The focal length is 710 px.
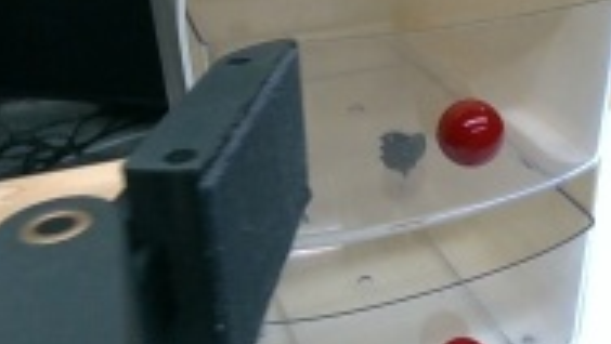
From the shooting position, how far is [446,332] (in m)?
0.23

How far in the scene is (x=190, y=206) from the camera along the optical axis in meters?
0.08

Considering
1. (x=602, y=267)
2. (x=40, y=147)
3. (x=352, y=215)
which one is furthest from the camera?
(x=40, y=147)

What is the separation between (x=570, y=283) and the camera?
9.61 inches

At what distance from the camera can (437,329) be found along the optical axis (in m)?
0.23

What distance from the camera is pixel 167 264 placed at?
0.08 m

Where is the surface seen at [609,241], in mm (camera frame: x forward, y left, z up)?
(350, -158, -38)

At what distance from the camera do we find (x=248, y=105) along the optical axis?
0.307 feet

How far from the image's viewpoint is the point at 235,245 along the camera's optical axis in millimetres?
87

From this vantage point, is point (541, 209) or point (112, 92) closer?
point (541, 209)

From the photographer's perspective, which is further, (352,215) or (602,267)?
(602,267)

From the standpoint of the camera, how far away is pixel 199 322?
0.09m

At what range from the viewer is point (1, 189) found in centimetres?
48.9

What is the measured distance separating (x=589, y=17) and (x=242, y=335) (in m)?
0.16

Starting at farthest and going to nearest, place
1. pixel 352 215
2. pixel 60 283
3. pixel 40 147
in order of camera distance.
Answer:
pixel 40 147 → pixel 352 215 → pixel 60 283

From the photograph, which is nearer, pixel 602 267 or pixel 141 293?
pixel 141 293

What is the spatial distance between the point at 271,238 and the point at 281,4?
0.24 meters

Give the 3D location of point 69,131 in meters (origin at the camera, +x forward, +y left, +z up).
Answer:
(2.074, 0.617, 0.115)

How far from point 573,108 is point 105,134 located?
193.0 centimetres

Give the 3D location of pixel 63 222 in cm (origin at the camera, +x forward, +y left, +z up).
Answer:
(8.2, 2.5, -0.5)

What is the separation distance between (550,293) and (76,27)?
6.311 ft

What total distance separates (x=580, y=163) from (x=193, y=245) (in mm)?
169

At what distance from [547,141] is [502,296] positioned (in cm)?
5.5
